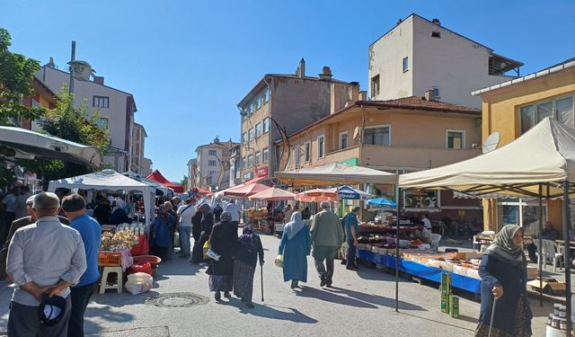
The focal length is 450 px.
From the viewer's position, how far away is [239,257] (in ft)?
25.6

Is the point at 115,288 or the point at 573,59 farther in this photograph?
the point at 573,59

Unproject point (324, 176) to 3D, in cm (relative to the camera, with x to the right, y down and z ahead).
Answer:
(111, 24, 1328)

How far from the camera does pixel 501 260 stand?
510cm

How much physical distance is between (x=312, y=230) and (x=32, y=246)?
6.70 metres

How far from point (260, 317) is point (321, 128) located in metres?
24.0

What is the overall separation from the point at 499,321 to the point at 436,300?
339 centimetres

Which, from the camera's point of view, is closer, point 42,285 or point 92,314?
point 42,285

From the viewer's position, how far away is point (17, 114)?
951 cm

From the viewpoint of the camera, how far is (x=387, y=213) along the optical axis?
23312 mm

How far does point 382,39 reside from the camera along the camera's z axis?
35.4 meters

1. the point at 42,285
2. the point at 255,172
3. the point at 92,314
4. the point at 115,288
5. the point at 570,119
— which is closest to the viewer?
the point at 42,285

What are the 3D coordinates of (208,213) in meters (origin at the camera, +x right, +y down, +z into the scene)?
(-2.24, 1.28, 12.75)

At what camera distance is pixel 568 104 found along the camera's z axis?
1403 cm

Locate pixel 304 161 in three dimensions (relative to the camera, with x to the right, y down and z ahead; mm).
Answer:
(1244, -538, 33438)

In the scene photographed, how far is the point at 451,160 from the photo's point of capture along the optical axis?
25.2 m

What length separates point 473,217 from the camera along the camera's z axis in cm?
2538

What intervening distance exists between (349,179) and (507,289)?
7.98m

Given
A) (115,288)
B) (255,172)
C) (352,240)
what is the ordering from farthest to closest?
(255,172) → (352,240) → (115,288)

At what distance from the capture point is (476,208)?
83.5ft

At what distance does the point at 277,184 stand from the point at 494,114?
2230cm

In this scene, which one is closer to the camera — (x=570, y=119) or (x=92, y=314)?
(x=92, y=314)

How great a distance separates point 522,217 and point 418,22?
1972cm
